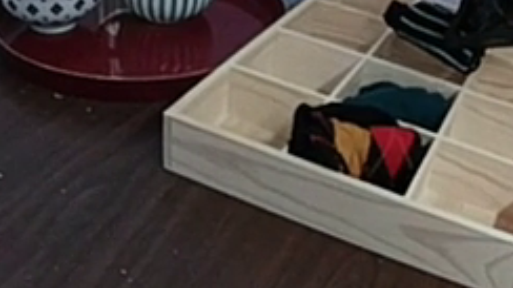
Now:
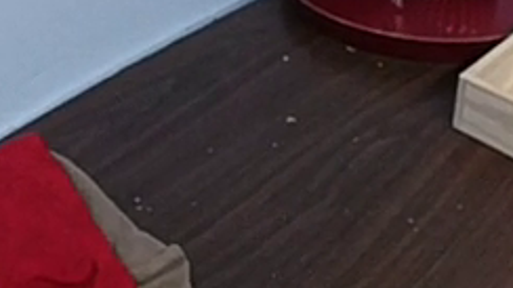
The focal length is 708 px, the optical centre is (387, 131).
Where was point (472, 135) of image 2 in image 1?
[183, 175]
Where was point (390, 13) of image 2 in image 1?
[103, 55]
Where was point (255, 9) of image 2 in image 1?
out of view
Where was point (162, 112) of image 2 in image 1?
out of view
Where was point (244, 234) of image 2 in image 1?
out of view
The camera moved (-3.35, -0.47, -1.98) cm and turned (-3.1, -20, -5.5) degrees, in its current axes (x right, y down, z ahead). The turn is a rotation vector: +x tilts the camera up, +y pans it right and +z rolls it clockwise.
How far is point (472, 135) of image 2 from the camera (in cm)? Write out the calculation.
In image 1: (183, 175)
Lens distortion: too large to triangulate
Estimated depth ≈ 54.1 cm
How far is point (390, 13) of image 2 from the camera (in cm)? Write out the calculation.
In image 1: (103, 55)
Lens distortion: too large to triangulate
Estimated depth ≈ 68.6 cm
